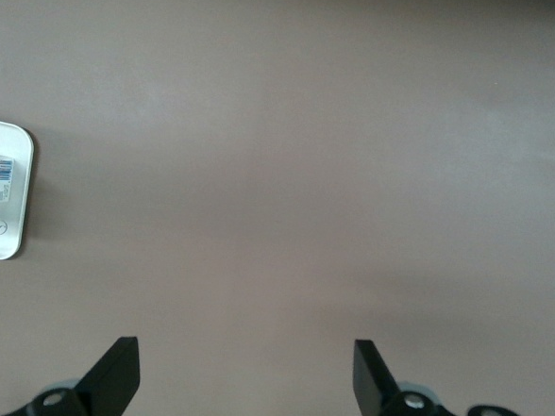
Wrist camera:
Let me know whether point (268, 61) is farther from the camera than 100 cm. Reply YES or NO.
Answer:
NO.
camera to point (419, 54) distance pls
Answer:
Approximately 56.1 cm.
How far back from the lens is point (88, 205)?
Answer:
Approximately 58.5 cm.
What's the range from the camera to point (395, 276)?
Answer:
Approximately 60.2 cm.
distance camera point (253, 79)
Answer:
Approximately 56.4 cm.
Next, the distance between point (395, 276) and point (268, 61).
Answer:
Approximately 39.9 cm.
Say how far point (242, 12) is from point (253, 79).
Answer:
Approximately 9.9 cm.
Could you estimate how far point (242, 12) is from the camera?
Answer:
Approximately 55.3 cm.
